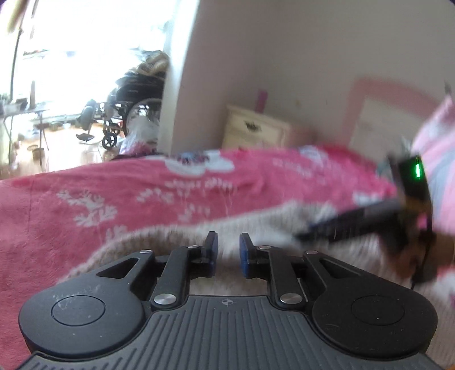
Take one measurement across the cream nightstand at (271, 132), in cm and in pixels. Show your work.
True size ≈ 65.3 cm
Edges: (225, 126), (314, 139)
Size in pixels = √((314 − 225)² + (139 − 126)²) = 90 px
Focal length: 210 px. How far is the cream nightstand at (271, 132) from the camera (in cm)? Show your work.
Depth = focal length × true size ÷ size in pixels = 210 × 65.3 ÷ 90 = 152.4 cm
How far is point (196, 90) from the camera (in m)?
1.422
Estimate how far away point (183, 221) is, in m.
0.334
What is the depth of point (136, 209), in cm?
32.6
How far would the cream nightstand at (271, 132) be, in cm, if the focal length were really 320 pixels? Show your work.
Depth = focal length × true size ÷ size in pixels = 320 × 65.3 ÷ 90 = 232.2 cm
